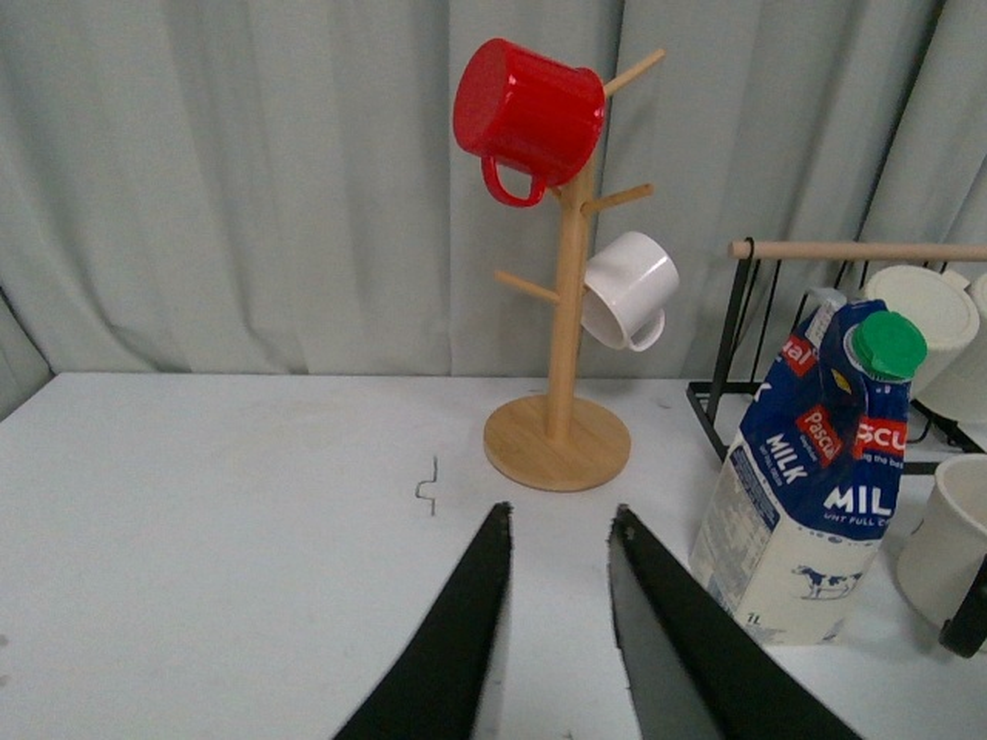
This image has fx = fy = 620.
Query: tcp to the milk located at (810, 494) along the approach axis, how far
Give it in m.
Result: 0.152 meters
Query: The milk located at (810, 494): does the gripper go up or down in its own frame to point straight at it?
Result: down
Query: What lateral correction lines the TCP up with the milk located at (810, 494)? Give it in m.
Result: 0.146 meters to the right
